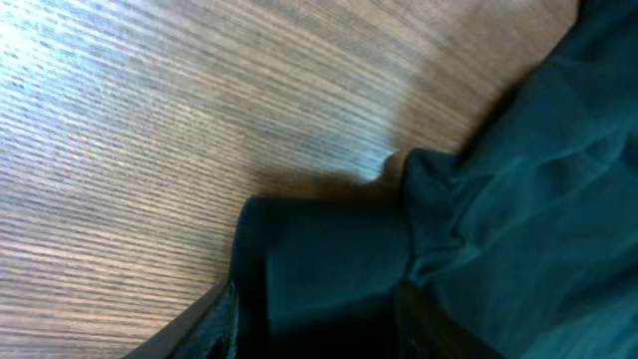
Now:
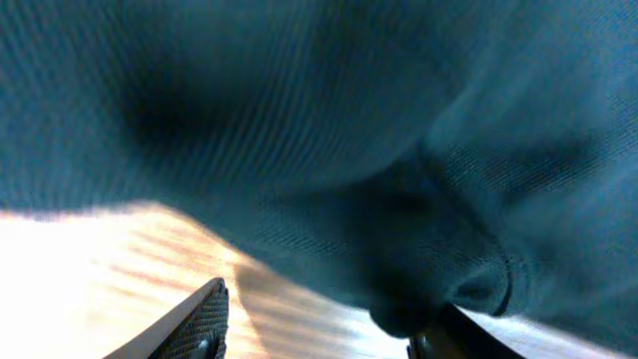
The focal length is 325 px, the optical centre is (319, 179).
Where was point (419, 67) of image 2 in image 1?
out of view
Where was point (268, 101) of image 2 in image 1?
out of view
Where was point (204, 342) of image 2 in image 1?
on the gripper
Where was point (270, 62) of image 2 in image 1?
out of view
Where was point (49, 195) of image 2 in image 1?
out of view
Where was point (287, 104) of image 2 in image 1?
out of view
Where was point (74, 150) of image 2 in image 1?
out of view
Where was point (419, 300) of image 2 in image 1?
on the gripper
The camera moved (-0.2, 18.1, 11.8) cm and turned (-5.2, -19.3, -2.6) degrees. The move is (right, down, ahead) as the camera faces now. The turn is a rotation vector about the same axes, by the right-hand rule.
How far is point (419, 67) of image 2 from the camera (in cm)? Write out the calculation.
In image 1: out of view, so can't triangulate
Depth by eye ~ 8.6 cm
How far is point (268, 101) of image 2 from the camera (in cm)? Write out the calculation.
In image 1: out of view, so can't triangulate
Depth by eye ~ 8.5 cm
